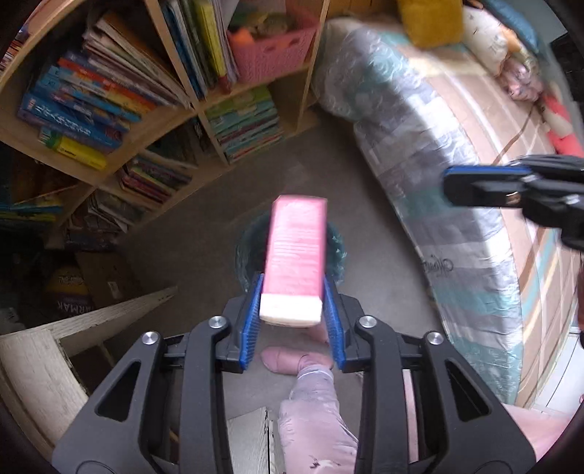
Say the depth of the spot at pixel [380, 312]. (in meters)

0.754 meters.

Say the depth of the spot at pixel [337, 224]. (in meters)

0.787 meters.

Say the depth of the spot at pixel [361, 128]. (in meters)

0.592 meters.

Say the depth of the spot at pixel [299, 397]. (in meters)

0.381 meters.

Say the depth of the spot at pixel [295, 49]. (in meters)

0.355 meters.

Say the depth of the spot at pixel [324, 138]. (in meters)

0.822 meters.

